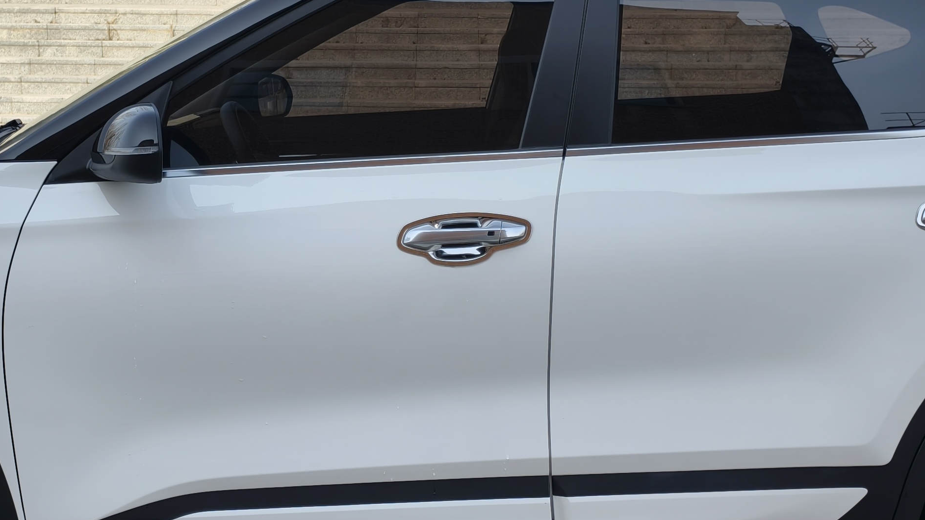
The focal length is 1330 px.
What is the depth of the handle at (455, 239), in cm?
258.1
